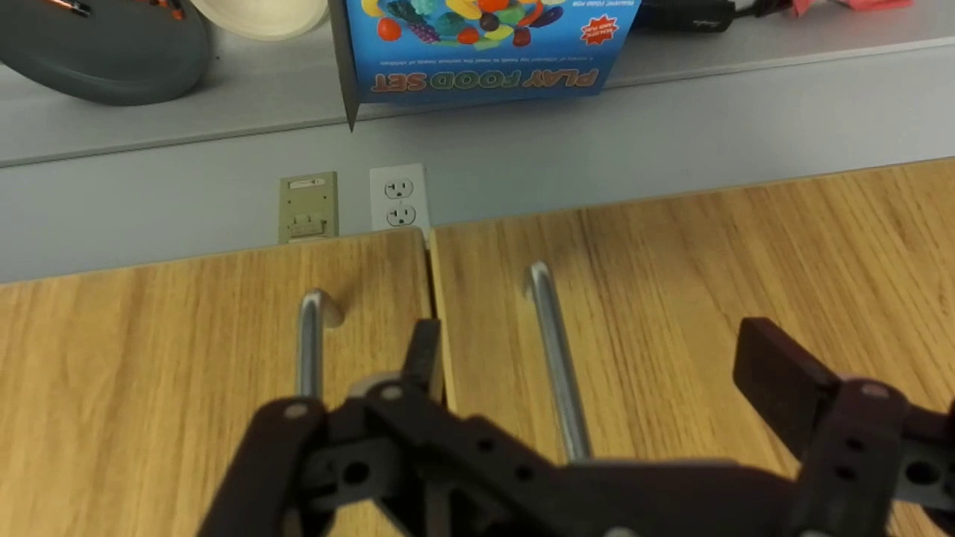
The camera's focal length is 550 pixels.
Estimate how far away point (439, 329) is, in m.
0.148
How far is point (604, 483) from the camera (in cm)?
9.0
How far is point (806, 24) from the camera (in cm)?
73.5
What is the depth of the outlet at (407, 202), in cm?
65.8
